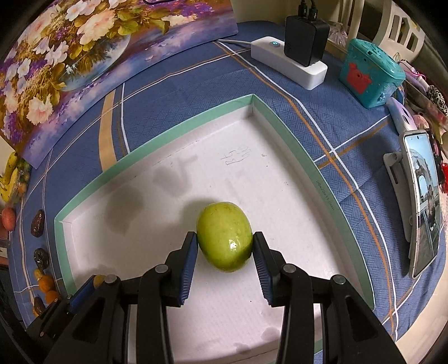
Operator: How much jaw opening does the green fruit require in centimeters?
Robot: About 3.6 cm.
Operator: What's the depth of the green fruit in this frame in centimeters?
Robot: About 10.4 cm.
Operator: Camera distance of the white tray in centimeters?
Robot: About 16.2 cm.
